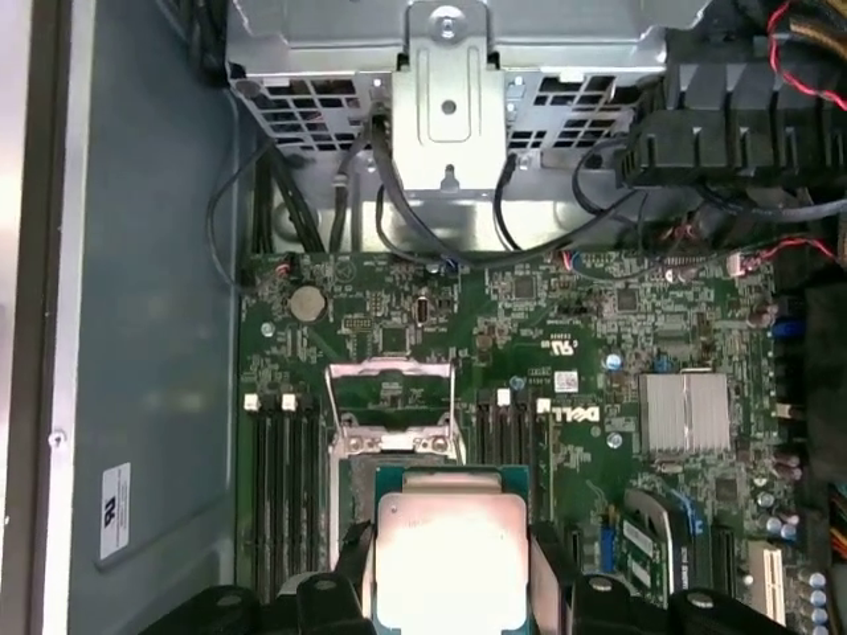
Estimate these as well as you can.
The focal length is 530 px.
Find the true width of the heatsink. Measure in millimetres. Tell me briefly.
Around 46 mm, I'd say.
Of the two, the cpu and the socket, which is closest to the camera? Tell me briefly.
The cpu is the nearer one.
In this picture, how far from the camera is the heatsink, in millimetres? Tell me briefly.
I'd estimate 282 mm.
What's the as-the-crow-flies distance from the cpu near (446, 557) to the socket near (355, 492), in millimetres? Tell me briefly.
Estimated: 153 mm.
